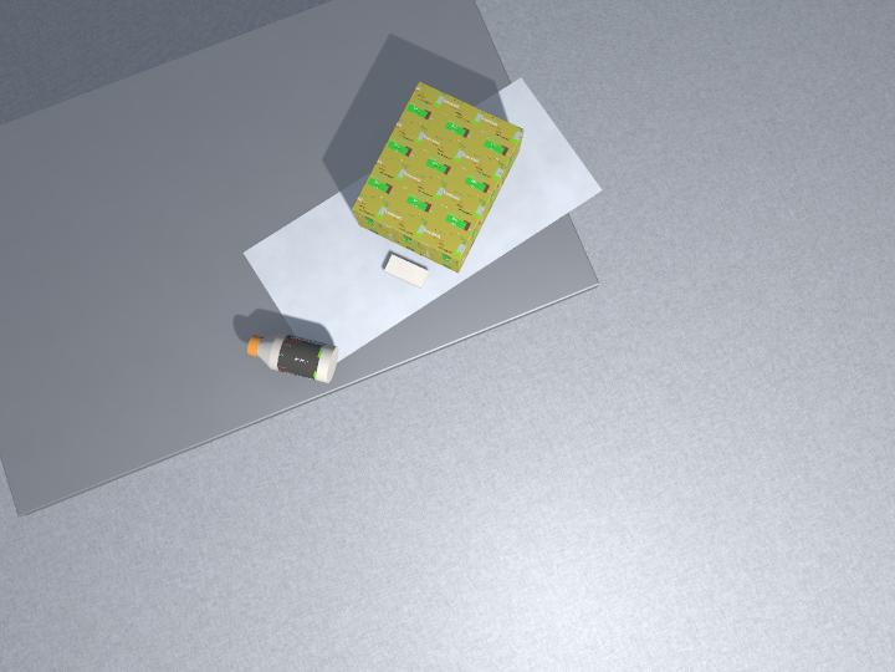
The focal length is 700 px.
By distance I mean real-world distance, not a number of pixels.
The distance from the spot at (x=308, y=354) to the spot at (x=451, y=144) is 362 mm.
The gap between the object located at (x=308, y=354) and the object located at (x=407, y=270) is 135 mm.
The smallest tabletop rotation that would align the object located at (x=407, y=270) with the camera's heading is 60 degrees.
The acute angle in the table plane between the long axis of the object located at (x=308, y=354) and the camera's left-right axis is 14 degrees.
